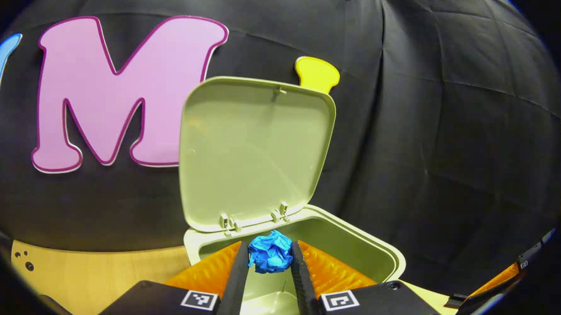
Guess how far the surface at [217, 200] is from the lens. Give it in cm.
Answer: 22.4 centimeters.
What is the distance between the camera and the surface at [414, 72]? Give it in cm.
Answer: 56.3 centimeters.
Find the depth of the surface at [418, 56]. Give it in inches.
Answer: 21.1 inches.
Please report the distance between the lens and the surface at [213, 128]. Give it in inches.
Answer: 7.2 inches.
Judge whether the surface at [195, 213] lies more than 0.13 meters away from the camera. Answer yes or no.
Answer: Yes.
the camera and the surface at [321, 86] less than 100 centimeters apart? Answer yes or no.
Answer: Yes.
